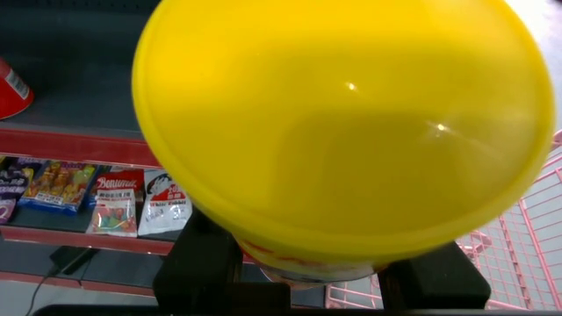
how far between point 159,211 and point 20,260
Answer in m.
0.743

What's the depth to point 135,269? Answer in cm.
104.0

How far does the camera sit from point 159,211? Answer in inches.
28.1

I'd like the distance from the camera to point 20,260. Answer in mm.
1033

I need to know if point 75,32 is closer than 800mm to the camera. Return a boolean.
True

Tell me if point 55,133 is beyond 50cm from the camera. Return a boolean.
False

